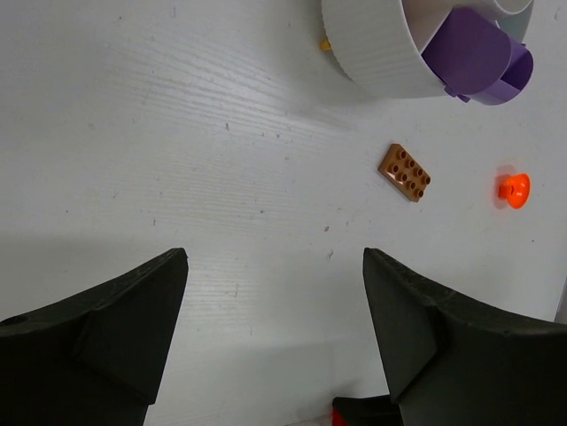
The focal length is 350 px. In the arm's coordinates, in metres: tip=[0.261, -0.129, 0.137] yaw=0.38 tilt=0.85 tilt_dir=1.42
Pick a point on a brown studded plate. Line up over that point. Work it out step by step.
Brown studded plate: at (400, 169)
Going straight down, the gripper lands at: (193, 212)
Error right in the image ≈ 0.206 m
Error up in the image ≈ 0.026 m
Image right, in the arm's axes = (cos(yaw), sin(yaw)) = (cos(0.38), sin(0.38)) = (0.929, 0.371)
Image up, in the arm's axes = (-sin(yaw), cos(yaw)) = (-0.371, 0.929)
Move = error right * image right + error up * image up = 0.206 * (0.929, 0.371) + 0.026 * (-0.371, 0.929) = (0.182, 0.101) m
Goal = tip + move = (0.261, -0.129) + (0.182, 0.101) = (0.443, -0.028) m
Distance to move = sqrt(0.182^2 + 0.101^2) = 0.208 m
Lined up before the move (within 0.02 m)? 0.208 >= 0.02, so no
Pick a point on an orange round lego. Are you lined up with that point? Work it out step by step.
Orange round lego: at (515, 190)
Going straight down, the gripper lands at: (193, 212)
Error right in the image ≈ 0.416 m
Error up in the image ≈ -0.008 m (measured in the arm's xy plane; from this camera angle, the point appears above the landing spot)
Image right, in the arm's axes = (cos(yaw), sin(yaw)) = (cos(0.38), sin(0.38)) = (0.929, 0.371)
Image up, in the arm's axes = (-sin(yaw), cos(yaw)) = (-0.371, 0.929)
Move = error right * image right + error up * image up = 0.416 * (0.929, 0.371) + (-0.008) * (-0.371, 0.929) = (0.389, 0.147) m
Goal = tip + move = (0.261, -0.129) + (0.389, 0.147) = (0.650, 0.018) m
Distance to move = sqrt(0.389^2 + 0.147^2) = 0.416 m
Lined up (within 0.02 m)? 0.416 >= 0.02, so no
